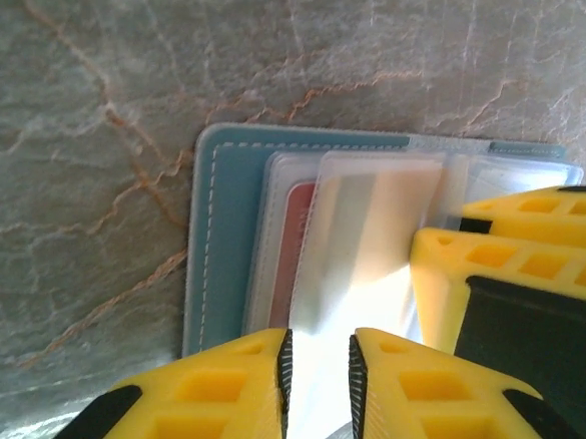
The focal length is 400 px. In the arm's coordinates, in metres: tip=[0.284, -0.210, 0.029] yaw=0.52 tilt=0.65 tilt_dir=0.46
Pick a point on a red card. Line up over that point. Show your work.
Red card: pixel (299, 248)
Spot straight below the gripper: (293, 317)
Gap right in the picture ≈ 0.004 m
Gap up in the picture ≈ 0.019 m
Picture right, in the arm's axes = (cos(yaw), sin(yaw)) = (cos(0.52), sin(0.52)) = (0.868, 0.497)
Picture up, in the arm's axes = (-sin(yaw), cos(yaw)) = (-0.497, 0.868)
Move = gap right × picture right + gap up × picture up = 0.004 × (0.868, 0.497) + 0.019 × (-0.497, 0.868) = (-0.006, 0.018) m
New position = tip + move = (0.284, -0.210) + (-0.006, 0.018) = (0.278, -0.192) m
Length of the move = √((-0.006)² + 0.018²) = 0.019 m
Lined up already (within 0.02 m)? 0.019 < 0.02, so yes
